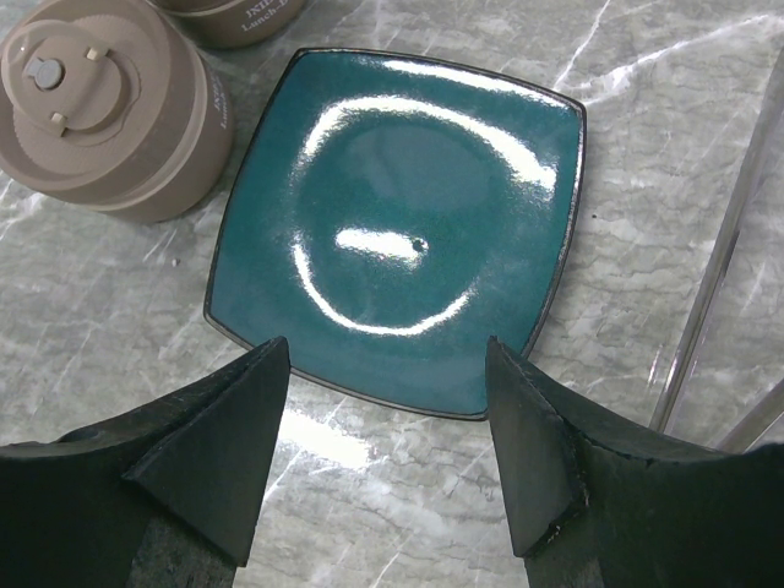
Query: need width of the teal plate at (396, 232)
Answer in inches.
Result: Roughly 7.3 inches.
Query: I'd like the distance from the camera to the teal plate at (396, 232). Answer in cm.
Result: I'd estimate 26.2 centimeters.
